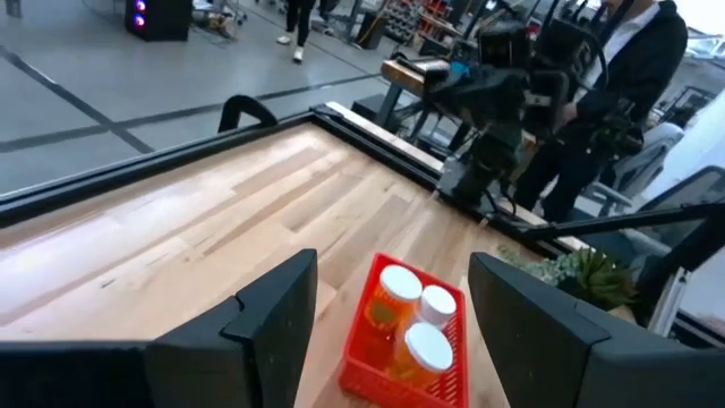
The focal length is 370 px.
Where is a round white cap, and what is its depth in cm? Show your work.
Location: (436, 311)
Edges: (421, 298), (453, 313)
Size in the image = √((453 - 421)² + (313 - 298)²) = 35 px
True size ≈ 3.4 cm
Depth = focal length × true size / size in the image = 370 × 3.4 / 35 = 35.9 cm
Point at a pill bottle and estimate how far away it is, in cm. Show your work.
Location: (421, 362)
Edges: (398, 378), (442, 334)
Size in the image = √((442 - 398)² + (378 - 334)²) = 62 px
True size ≈ 5.5 cm
Depth = focal length × true size / size in the image = 370 × 5.5 / 62 = 32.8 cm
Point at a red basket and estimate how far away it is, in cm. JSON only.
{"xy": [366, 381], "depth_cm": 30.8}
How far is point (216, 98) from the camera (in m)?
2.738
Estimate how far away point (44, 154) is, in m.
1.622
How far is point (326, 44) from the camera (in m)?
5.410
